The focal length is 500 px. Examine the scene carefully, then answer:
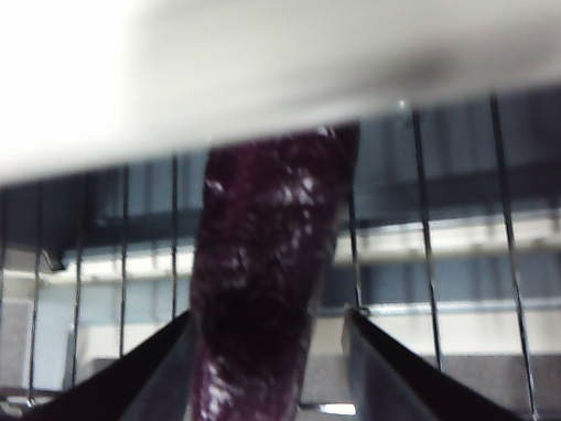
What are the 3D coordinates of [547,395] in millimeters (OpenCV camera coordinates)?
(93, 64, 173)

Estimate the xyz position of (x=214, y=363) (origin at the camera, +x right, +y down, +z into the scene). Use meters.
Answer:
(-0.016, 0.038, 0.121)

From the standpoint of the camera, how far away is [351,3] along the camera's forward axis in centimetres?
7.2

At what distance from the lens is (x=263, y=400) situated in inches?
4.78

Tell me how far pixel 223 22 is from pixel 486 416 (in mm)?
74

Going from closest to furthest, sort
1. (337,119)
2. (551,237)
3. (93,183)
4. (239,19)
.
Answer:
(239,19) < (337,119) < (551,237) < (93,183)

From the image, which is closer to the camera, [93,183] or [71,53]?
[71,53]

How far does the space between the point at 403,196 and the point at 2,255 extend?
170mm

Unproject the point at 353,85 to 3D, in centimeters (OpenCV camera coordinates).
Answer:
(1.4, -2.4, 9.5)

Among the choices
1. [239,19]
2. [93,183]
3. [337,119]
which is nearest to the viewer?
[239,19]

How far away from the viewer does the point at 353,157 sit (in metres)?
0.126

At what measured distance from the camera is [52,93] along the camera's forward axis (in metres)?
0.094

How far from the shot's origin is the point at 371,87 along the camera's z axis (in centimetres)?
9.5

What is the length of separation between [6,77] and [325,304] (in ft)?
0.489

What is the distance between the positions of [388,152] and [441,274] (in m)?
0.050

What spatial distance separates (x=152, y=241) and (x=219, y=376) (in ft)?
0.432

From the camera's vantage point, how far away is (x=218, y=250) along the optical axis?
0.401ft

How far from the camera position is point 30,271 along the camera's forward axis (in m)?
0.229

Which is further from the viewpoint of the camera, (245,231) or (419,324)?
(419,324)

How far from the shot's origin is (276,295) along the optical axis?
120 mm

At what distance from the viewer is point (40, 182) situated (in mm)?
234

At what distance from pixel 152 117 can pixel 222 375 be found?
63 millimetres

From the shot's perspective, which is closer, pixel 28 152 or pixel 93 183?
pixel 28 152
